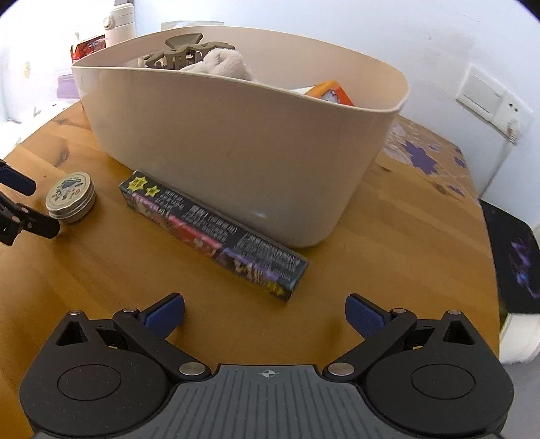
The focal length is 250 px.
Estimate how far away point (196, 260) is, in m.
0.163
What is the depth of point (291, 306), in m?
0.150
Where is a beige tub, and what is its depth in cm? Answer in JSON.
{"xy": [236, 142], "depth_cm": 12.8}
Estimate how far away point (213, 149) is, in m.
0.140
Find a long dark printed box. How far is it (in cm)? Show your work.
Position in the image: (213, 233)
Opposite edges: (200, 250), (220, 213)
Apparent size = sqrt((220 - 200)^2 + (250 - 213)^2) = 42 px
Physical size: about 2.7 cm
Depth = focal length * physical size / apparent size = 250 * 2.7 / 42 = 16.1 cm
